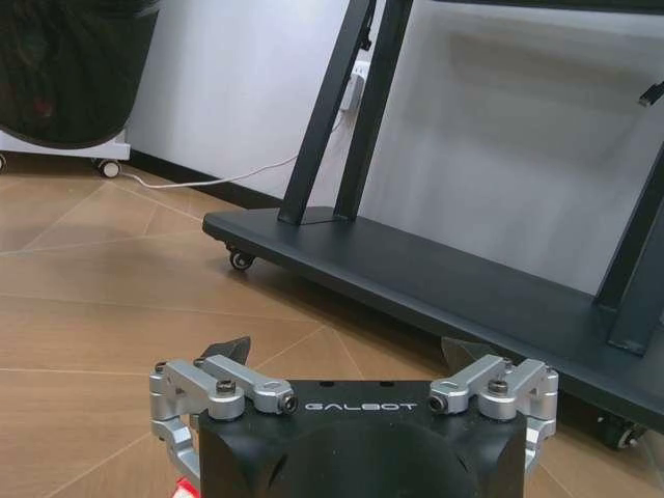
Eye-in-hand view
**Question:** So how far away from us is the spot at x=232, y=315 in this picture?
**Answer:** roughly 53.1 cm

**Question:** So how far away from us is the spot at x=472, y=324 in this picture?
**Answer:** roughly 46.9 cm

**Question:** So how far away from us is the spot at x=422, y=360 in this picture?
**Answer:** roughly 53.6 cm

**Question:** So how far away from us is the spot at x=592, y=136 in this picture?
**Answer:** roughly 76.4 cm

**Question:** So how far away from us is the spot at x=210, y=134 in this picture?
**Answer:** roughly 120.1 cm

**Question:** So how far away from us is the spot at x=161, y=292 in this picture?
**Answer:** roughly 54.9 cm

